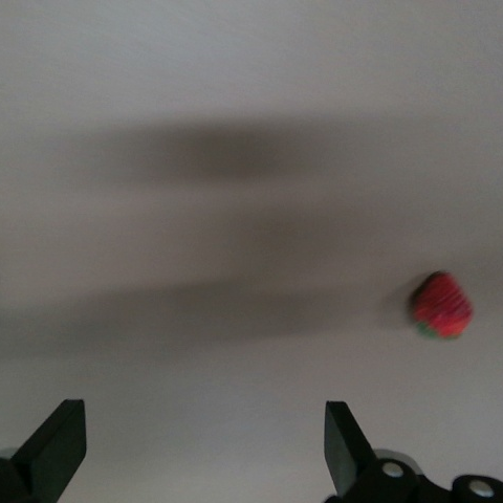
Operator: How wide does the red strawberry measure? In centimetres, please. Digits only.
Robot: 3.3
